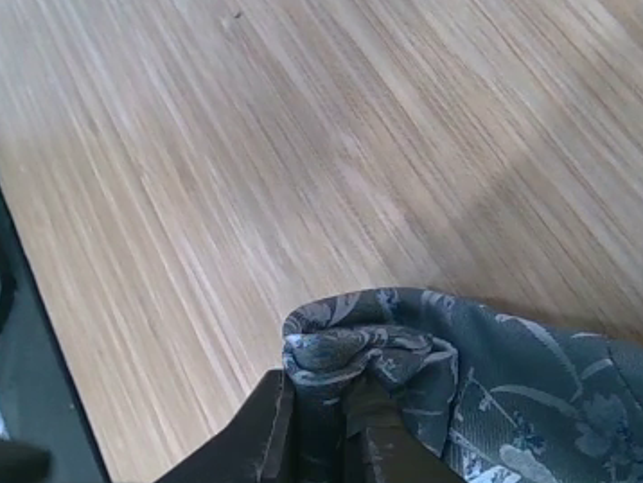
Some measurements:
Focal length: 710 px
The estimated depth of the spot at (471, 207) from the camera is 6.0 inches.
The spot at (295, 117) lies at a distance from the spot at (198, 128) of about 2.0 inches.
As the crow flies, the spot at (606, 185) to the spot at (65, 365) is 11.5 inches.
A string stretched from the spot at (198, 345) to the spot at (202, 108) would measure 3.2 inches.
